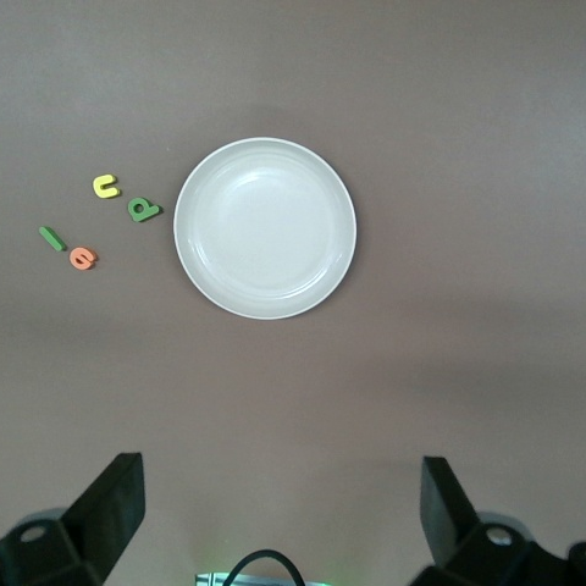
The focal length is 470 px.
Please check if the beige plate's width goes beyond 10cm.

Yes.

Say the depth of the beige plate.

53.4cm.

